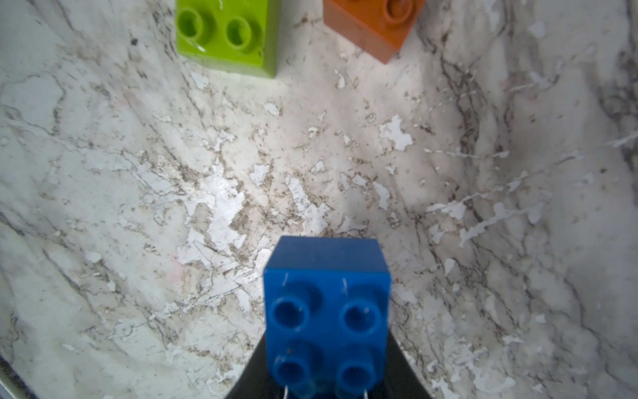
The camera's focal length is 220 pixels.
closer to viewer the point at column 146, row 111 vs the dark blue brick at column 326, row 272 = the dark blue brick at column 326, row 272
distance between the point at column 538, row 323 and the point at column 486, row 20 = 152 mm
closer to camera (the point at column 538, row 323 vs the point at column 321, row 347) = the point at column 321, row 347
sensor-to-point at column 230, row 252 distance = 121 mm
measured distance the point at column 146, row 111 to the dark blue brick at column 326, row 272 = 109 mm
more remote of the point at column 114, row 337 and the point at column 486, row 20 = the point at column 114, row 337
